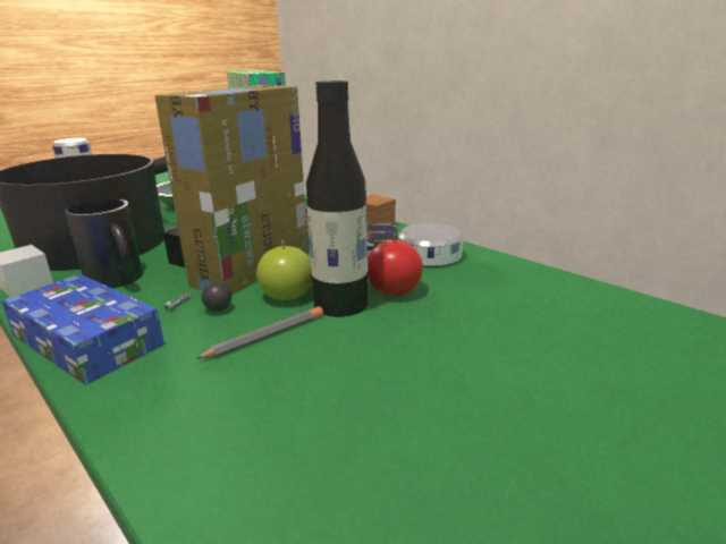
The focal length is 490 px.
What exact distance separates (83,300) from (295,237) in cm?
26.3

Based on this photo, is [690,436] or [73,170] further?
[73,170]

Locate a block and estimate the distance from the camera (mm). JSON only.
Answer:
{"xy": [23, 270], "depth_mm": 571}

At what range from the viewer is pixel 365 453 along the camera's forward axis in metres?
0.344

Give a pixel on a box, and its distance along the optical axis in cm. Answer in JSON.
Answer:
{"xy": [84, 326], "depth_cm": 43.2}

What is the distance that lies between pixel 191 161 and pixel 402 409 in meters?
0.331

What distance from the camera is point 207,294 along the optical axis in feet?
1.707

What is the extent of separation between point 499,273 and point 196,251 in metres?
0.364

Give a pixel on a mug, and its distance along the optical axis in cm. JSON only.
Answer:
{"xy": [103, 241], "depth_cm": 57.2}

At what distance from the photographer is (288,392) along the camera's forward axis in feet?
1.338

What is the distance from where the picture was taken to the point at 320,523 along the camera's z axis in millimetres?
295

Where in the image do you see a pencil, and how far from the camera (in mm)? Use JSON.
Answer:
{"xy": [261, 333], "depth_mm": 479}

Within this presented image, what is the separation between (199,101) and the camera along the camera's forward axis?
480 millimetres

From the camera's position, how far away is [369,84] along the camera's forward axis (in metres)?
1.118

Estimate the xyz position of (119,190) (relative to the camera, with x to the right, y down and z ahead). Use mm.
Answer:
(-317, -106, 644)

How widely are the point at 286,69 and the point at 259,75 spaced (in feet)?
1.855

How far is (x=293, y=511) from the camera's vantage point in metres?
0.302

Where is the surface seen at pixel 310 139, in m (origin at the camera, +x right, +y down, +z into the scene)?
(-0.142, -0.356, 1.330)

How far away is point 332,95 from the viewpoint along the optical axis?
0.445 m

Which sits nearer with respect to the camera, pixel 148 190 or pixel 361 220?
pixel 361 220

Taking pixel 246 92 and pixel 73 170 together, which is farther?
pixel 73 170
